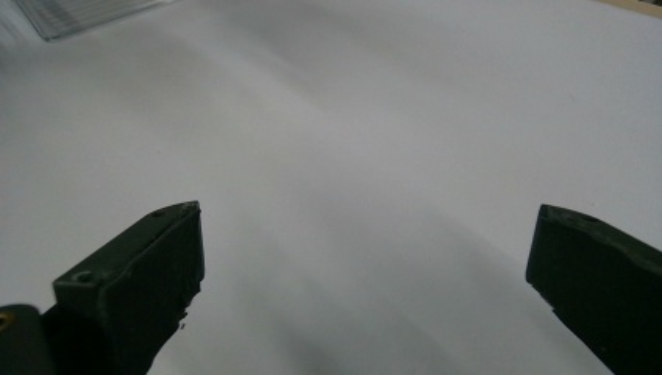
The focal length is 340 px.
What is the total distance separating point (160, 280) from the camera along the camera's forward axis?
6.9 cm

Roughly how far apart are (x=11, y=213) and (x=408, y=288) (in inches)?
7.51

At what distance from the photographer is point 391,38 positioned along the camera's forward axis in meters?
0.264

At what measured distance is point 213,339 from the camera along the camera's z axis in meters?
0.128

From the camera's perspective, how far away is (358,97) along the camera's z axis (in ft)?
0.716

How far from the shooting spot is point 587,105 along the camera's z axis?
0.695 feet

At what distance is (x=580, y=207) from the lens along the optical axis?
164mm

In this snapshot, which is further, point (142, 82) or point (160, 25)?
point (160, 25)

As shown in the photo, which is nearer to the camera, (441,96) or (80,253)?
(80,253)

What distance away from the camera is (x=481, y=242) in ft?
0.501

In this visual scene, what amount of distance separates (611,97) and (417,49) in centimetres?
13.0

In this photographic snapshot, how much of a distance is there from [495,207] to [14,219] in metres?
0.232

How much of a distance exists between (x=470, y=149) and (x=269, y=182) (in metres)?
0.112

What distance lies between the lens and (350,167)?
18.1 cm

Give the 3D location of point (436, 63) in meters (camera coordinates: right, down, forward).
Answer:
(0.075, -0.089, 0.242)

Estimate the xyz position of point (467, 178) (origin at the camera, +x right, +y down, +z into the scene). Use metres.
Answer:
(0.071, -0.004, 0.176)

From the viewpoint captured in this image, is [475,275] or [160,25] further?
[160,25]

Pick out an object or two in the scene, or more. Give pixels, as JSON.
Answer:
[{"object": "clear sheet", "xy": [77, 13]}]
